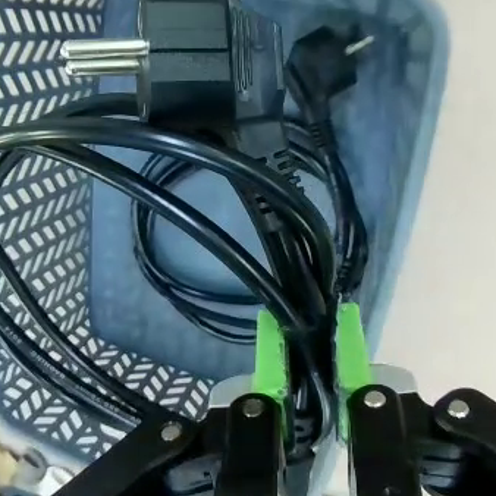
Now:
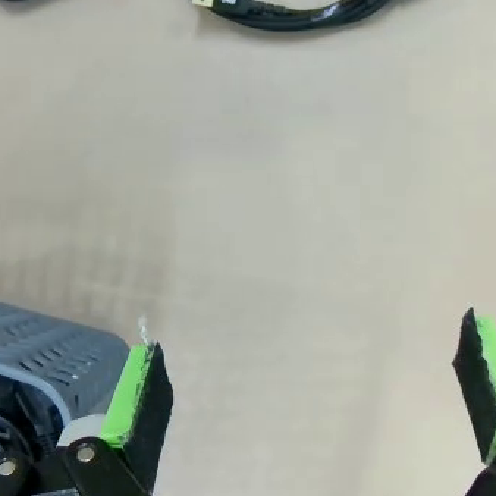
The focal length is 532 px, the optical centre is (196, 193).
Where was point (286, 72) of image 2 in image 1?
out of view
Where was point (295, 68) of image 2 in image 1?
out of view
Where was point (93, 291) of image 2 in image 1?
out of view
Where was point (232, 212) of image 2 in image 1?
out of view
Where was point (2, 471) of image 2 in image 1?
on the gripper
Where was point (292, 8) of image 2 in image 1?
out of view
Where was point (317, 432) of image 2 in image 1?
out of view
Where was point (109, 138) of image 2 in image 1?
out of view
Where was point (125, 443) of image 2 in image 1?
on the gripper
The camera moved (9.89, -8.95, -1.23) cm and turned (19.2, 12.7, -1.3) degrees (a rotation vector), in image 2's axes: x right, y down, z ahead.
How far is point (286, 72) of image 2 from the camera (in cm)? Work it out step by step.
In image 1: out of view, so can't triangulate
Estimated depth ~ 32.0 cm
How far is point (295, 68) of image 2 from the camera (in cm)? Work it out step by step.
In image 1: out of view, so can't triangulate
Estimated depth ~ 31.9 cm
